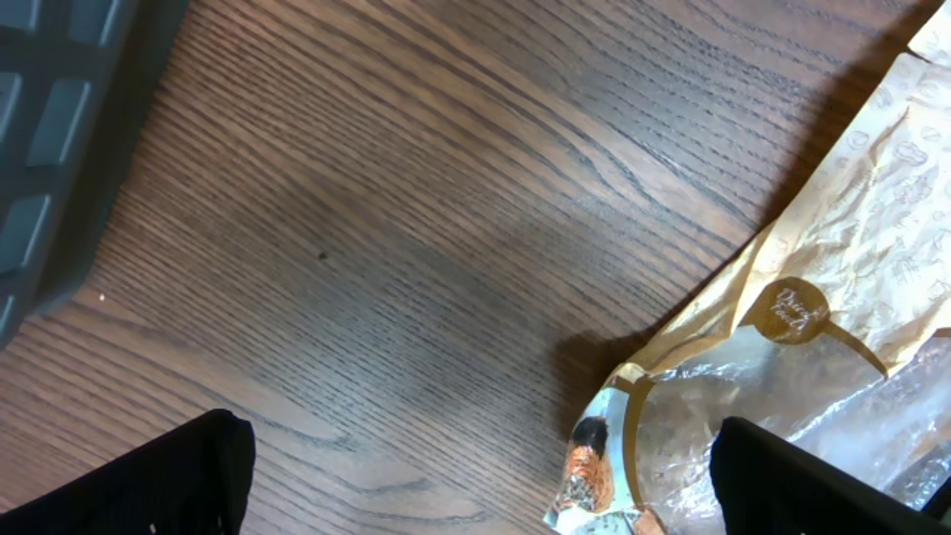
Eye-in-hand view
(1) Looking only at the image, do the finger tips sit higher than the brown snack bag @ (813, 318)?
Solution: no
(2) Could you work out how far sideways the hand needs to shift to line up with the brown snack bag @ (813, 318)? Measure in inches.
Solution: right 4.4 inches
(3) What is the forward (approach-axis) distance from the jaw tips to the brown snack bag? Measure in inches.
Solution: 2.6 inches
